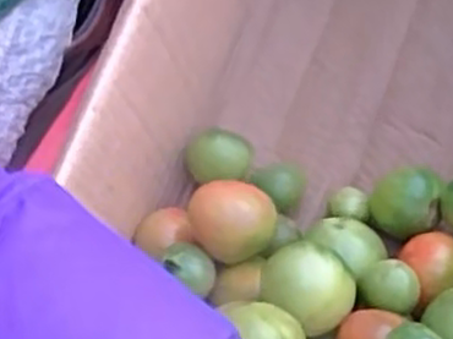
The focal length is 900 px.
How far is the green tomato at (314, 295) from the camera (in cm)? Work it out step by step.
Edges: (271, 255), (347, 316)
Real span ≈ 5.6 cm
Apparent span = √((347 - 271)² + (316 - 255)²) = 97 px
Depth = focal length × real span / apparent span = 900 × 5.6 / 97 = 52.0 cm
